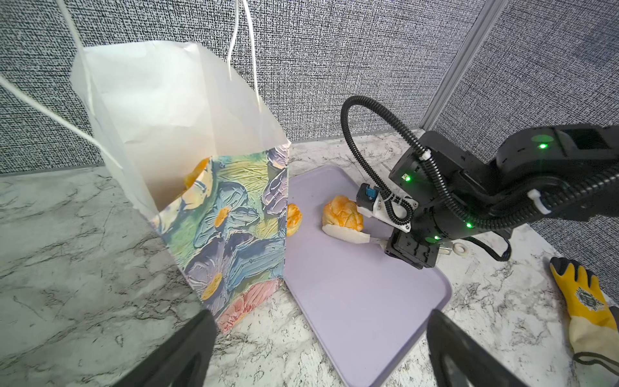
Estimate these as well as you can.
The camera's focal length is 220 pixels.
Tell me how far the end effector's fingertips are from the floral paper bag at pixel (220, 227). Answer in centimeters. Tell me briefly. 11.4 centimetres, roughly.
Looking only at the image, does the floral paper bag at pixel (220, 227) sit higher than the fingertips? Yes.
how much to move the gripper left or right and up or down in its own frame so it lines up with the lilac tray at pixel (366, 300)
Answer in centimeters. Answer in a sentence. It's 8.5 centimetres right and 22.5 centimetres down in the gripper's frame.
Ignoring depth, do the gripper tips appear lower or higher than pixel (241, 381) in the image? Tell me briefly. The gripper tips are higher in the image.
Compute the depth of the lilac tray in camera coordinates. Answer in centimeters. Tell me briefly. That's 37.1 centimetres.
